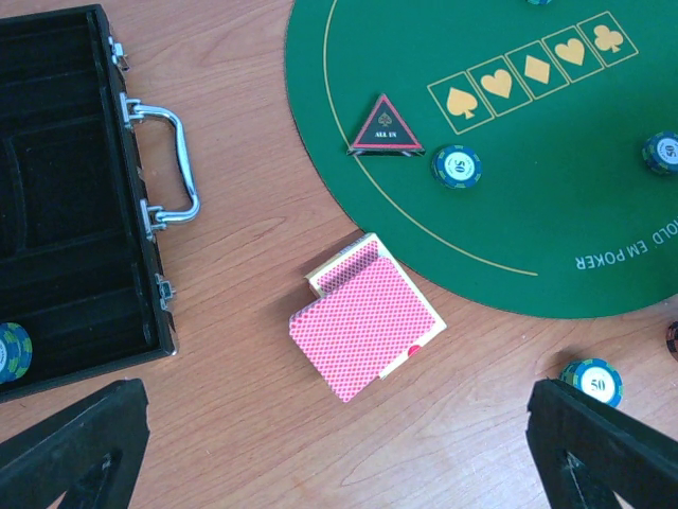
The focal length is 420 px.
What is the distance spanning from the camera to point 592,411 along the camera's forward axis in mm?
75

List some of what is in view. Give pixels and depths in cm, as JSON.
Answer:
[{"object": "chip", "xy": [457, 167], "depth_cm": 35.6}, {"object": "open black case", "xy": [64, 191], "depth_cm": 32.1}, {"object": "red-backed card deck", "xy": [366, 323], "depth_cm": 29.7}]

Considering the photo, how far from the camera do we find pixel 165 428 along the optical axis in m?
0.300

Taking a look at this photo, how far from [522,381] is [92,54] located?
436 mm

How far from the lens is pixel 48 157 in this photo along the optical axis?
327 mm

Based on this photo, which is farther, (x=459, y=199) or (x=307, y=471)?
(x=459, y=199)

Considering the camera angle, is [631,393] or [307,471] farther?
[631,393]

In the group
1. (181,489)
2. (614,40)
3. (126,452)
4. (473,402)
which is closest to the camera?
(126,452)

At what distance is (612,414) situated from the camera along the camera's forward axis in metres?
0.074

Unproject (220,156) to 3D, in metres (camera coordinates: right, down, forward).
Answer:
(-0.097, -0.085, 0.353)

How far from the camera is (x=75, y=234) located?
313mm

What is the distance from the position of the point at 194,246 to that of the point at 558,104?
36.0cm

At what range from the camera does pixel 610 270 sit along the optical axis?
0.357 metres

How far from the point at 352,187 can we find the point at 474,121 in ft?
0.437

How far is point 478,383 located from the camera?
1.071ft

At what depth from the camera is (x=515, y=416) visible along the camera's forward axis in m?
0.323

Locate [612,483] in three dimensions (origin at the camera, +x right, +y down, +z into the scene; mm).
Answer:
(47, 38, 70)

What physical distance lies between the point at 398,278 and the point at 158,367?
19.2 cm
